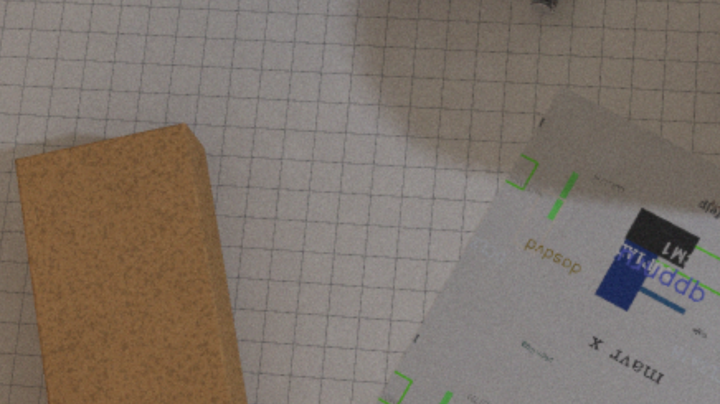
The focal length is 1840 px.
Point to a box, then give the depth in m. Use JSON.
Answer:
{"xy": [141, 360], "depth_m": 0.508}

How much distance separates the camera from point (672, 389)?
1.699ft

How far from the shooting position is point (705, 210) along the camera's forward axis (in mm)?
529

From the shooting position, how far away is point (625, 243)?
0.529 meters

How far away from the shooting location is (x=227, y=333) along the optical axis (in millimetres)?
519

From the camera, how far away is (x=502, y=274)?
1.743 ft

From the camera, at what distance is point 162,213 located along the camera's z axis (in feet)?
1.697
